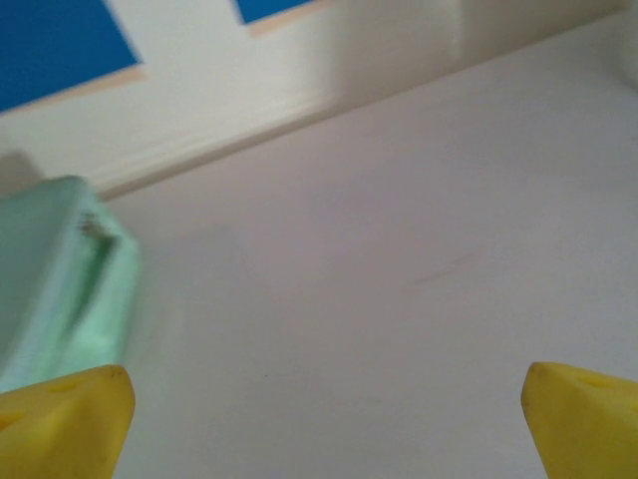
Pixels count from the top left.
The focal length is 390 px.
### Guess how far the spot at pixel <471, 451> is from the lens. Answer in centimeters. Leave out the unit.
21.4

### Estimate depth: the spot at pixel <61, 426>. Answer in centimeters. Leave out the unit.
7.1

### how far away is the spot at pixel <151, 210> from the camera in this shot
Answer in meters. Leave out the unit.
0.467

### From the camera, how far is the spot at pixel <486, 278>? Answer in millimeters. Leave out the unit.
287

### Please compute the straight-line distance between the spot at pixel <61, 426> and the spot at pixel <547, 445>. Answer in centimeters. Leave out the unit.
9.8

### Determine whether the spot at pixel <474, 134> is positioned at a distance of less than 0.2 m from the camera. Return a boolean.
False

